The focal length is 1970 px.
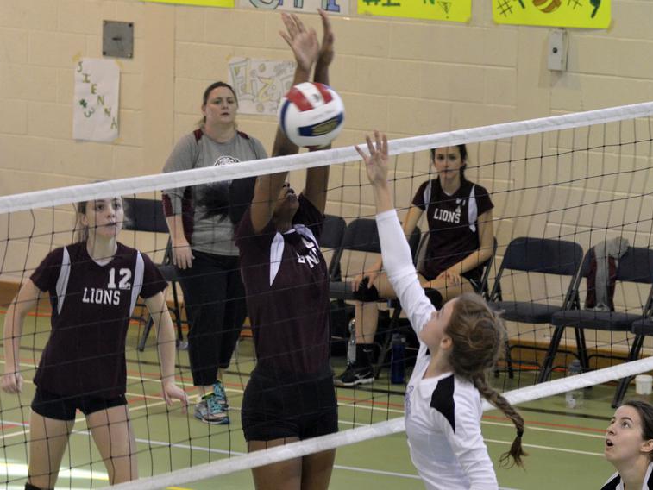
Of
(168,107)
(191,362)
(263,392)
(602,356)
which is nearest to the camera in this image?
(263,392)

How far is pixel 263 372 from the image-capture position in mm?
6703

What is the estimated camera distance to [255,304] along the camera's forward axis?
682cm

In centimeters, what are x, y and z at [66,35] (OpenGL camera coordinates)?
(-212, 171, -1606)

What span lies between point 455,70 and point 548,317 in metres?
2.34

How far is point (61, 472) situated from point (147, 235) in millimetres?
6165

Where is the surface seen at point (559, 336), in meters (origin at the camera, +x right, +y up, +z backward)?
(1.52, -0.60, -12.85)

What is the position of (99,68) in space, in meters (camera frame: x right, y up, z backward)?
(-1.83, 1.42, -15.89)

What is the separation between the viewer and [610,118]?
8191 mm

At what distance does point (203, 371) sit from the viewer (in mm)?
11288

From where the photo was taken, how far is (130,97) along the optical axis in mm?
15814

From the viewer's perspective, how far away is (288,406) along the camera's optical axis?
6.66 m

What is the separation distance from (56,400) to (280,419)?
109 cm

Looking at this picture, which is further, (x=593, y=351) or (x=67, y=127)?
(x=67, y=127)

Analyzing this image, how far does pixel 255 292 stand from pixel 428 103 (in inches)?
303

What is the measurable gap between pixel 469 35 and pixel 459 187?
1.54 meters

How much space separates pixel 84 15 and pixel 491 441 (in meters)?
6.35

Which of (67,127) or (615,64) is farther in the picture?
(67,127)

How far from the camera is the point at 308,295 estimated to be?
6802mm

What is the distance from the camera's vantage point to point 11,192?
16.6 meters

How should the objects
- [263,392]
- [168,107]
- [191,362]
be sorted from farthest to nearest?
[168,107] → [191,362] → [263,392]

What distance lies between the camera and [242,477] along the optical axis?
32.7 feet
